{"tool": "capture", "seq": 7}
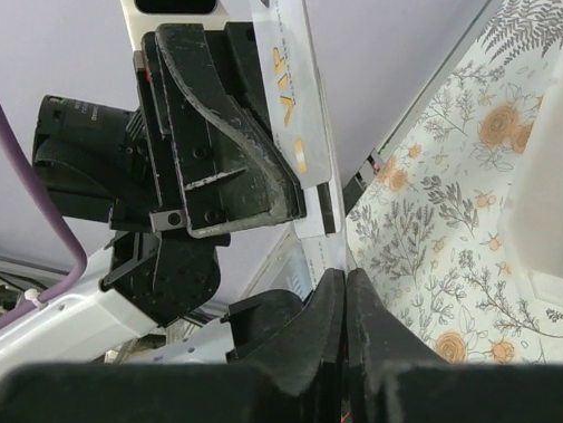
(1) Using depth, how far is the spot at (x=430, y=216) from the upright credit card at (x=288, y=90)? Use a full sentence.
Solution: The spot at (x=430, y=216) and the upright credit card at (x=288, y=90) are 353 millimeters apart.
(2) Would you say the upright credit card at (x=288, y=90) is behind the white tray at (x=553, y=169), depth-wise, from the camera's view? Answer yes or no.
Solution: No
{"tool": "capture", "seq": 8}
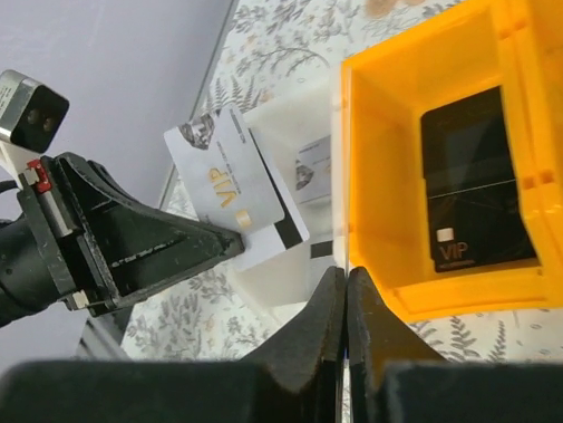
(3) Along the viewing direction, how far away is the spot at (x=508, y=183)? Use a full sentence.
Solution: The estimated depth of the spot at (x=508, y=183) from the camera is 298 millimeters.
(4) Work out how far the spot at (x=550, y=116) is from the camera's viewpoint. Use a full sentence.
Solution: As far as I can tell, the spot at (x=550, y=116) is 222 millimeters from the camera.
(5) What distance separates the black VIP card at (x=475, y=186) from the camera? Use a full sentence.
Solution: The depth of the black VIP card at (x=475, y=186) is 316 millimeters.
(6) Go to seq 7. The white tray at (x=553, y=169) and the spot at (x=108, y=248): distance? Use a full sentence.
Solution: A string stretched from the white tray at (x=553, y=169) to the spot at (x=108, y=248) would measure 328 millimeters.
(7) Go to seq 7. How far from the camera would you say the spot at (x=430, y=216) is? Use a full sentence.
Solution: The photo places the spot at (x=430, y=216) at a depth of 484 millimeters.
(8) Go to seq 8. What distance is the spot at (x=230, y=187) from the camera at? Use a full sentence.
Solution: The camera sees the spot at (x=230, y=187) at a depth of 324 millimeters.
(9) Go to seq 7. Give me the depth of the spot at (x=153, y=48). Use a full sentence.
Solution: The depth of the spot at (x=153, y=48) is 239 millimeters.
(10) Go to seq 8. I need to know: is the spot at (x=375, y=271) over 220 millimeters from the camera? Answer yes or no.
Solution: Yes
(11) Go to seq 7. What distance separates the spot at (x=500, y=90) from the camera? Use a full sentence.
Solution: The distance from the camera to the spot at (x=500, y=90) is 453 millimeters.
